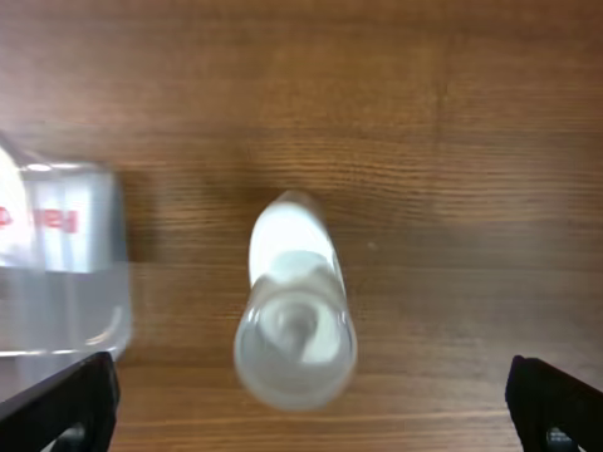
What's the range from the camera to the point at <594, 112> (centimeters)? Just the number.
22.6
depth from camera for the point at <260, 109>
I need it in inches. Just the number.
9.0
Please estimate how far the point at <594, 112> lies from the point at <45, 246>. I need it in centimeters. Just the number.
30.5
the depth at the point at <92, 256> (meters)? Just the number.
0.209
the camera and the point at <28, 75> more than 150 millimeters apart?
yes
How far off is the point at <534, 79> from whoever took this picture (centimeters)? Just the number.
22.4
